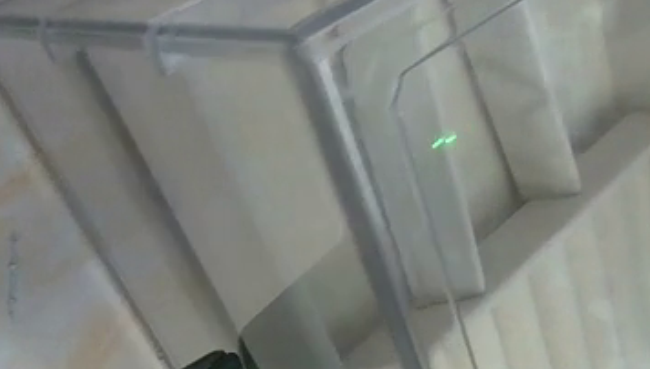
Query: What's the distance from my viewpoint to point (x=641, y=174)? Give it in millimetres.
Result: 230 millimetres
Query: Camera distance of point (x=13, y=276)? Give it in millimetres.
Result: 173 millimetres
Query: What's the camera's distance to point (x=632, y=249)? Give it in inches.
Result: 9.1 inches
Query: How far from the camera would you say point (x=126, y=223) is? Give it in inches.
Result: 7.1 inches
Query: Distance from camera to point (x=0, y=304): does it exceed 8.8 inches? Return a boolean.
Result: false
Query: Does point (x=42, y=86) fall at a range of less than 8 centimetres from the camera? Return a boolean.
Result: false
